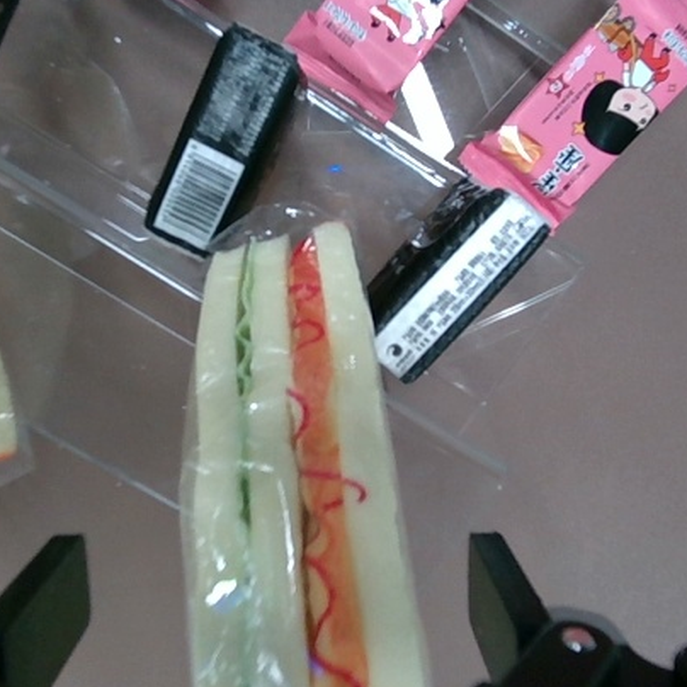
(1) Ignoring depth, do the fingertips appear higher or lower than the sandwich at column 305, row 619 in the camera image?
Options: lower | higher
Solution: higher
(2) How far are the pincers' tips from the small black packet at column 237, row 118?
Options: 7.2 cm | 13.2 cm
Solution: 13.2 cm
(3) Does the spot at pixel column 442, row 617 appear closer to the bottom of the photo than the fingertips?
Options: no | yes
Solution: yes
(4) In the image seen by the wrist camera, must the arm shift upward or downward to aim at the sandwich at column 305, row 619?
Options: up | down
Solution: down
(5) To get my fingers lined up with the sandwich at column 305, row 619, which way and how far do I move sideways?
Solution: right by 0.5 cm
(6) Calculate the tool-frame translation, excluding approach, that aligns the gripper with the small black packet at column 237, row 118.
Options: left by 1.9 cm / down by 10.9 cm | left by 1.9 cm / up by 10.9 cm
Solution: left by 1.9 cm / up by 10.9 cm
